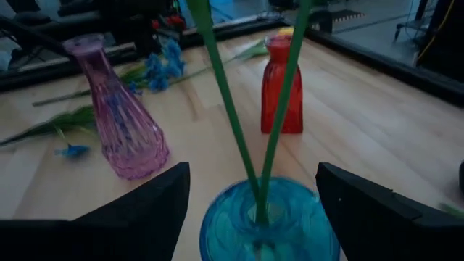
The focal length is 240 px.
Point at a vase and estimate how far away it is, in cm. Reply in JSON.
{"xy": [134, 148], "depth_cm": 24.5}
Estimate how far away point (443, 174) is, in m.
0.217
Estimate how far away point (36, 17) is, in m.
0.781
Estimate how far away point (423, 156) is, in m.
0.235
